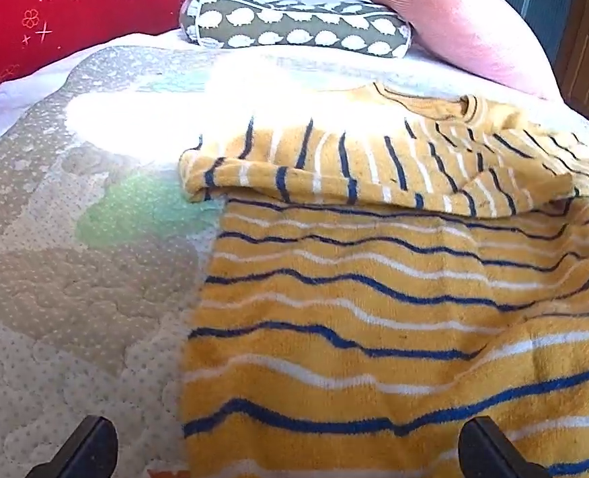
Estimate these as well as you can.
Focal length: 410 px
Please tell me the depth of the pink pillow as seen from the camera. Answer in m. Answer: 0.559 metres
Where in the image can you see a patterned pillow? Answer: (298, 25)
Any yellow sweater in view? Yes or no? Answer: yes
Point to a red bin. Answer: can't see any red bin
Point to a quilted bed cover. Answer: (35, 331)
